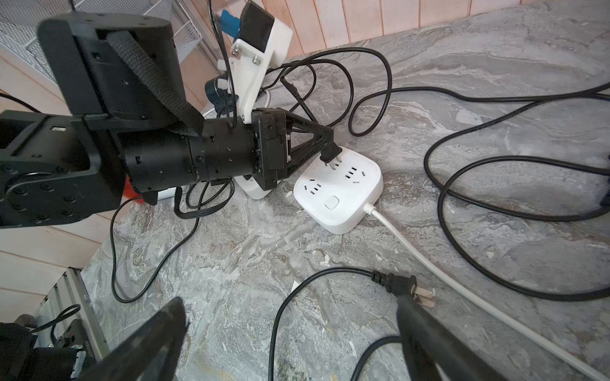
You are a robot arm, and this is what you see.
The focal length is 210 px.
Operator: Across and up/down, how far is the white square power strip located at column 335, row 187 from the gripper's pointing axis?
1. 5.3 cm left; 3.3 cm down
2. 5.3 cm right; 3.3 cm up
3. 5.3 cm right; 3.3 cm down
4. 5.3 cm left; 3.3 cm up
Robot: 3. 5.3 cm right; 3.3 cm down
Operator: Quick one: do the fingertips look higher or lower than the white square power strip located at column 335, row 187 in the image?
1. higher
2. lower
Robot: 2. lower
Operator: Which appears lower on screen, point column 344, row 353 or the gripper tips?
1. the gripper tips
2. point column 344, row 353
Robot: 2. point column 344, row 353
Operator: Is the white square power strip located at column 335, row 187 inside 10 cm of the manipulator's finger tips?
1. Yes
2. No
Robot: 2. No
